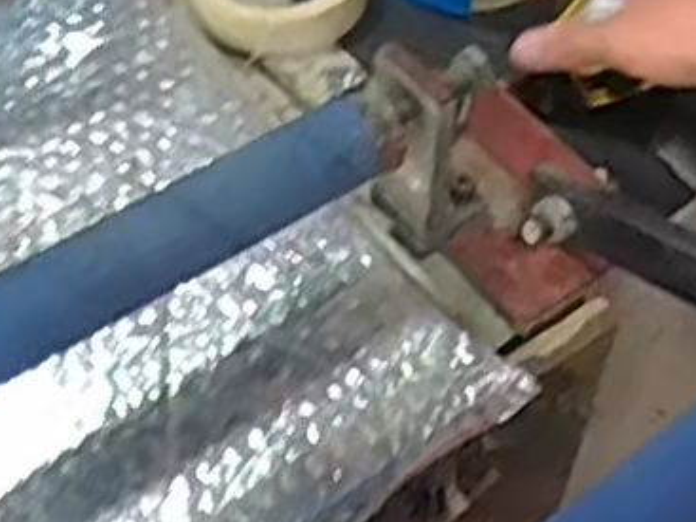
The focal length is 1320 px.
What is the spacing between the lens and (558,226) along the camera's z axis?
22.10 inches

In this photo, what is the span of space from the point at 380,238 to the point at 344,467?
11.2cm

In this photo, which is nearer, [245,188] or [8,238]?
[245,188]

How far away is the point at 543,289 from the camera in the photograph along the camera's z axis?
1.900 ft

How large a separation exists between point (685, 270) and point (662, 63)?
0.273ft

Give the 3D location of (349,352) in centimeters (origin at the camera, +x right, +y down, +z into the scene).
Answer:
(0.1, 3.8, 55.6)

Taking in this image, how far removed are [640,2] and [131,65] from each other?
0.253 m

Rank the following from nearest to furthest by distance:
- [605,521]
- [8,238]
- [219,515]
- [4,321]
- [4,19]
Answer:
1. [605,521]
2. [4,321]
3. [219,515]
4. [8,238]
5. [4,19]

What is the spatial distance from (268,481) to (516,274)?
0.148 meters

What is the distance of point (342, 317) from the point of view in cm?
56.1

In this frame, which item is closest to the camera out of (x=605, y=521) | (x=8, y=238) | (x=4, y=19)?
(x=605, y=521)

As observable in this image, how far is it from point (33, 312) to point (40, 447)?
0.081 meters

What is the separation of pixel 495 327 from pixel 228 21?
213mm

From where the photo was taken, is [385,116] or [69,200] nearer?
[385,116]

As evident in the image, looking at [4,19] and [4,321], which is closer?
[4,321]

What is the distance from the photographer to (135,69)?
0.645 meters

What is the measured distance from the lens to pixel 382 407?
54.1cm

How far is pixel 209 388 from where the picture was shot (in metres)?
0.541

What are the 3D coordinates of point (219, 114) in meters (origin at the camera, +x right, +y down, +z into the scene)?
(-0.061, -0.069, 0.622)

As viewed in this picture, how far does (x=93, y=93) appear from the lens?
63.7 centimetres

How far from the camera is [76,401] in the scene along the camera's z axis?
53.8 centimetres

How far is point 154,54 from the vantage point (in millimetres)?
650

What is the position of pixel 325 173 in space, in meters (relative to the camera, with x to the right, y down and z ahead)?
(-0.009, -0.033, 0.503)
